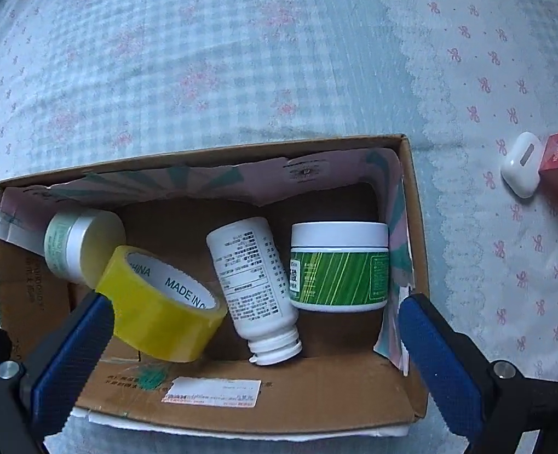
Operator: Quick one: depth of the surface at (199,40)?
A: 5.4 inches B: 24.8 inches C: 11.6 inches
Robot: C: 11.6 inches
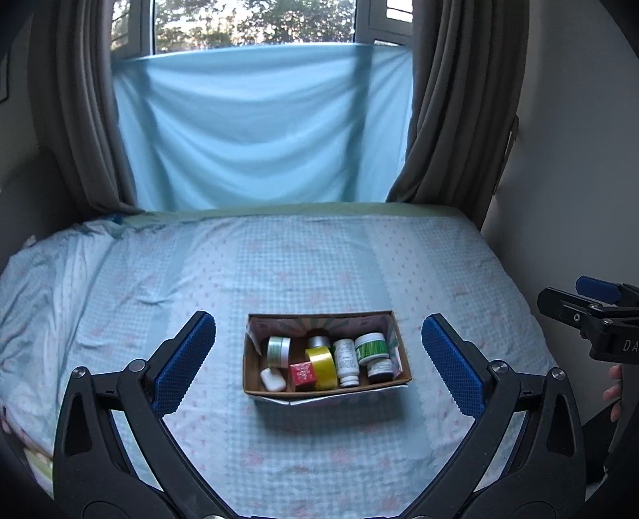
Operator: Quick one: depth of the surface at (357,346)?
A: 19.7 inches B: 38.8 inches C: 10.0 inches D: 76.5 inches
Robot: A: 19.7 inches
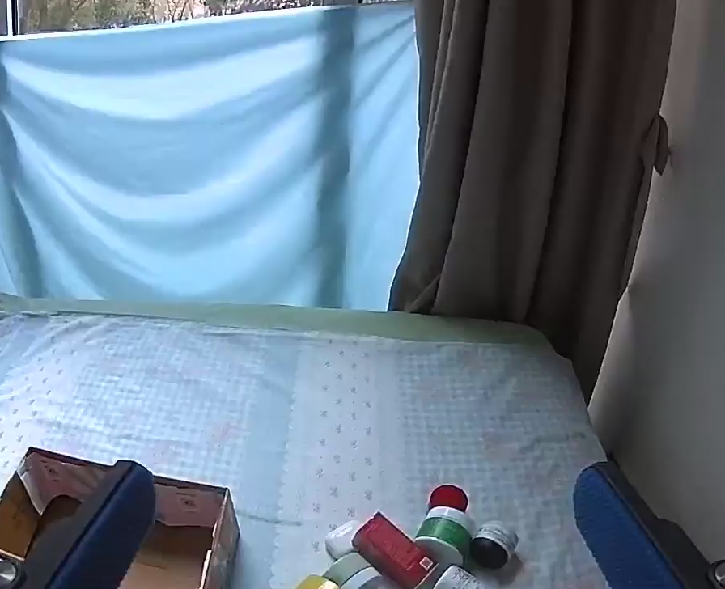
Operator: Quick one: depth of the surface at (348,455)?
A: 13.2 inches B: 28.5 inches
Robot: B: 28.5 inches
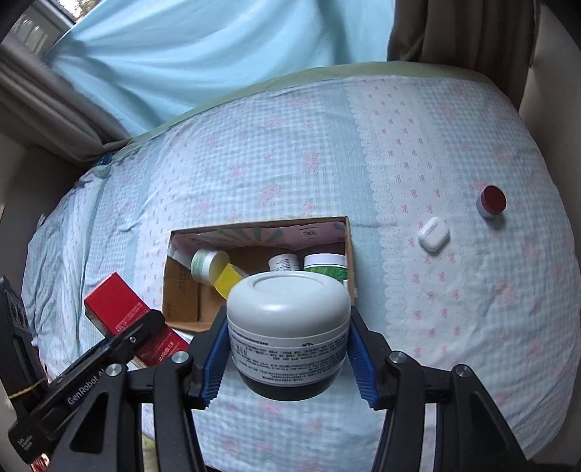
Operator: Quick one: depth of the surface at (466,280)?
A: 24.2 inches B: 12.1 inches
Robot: B: 12.1 inches
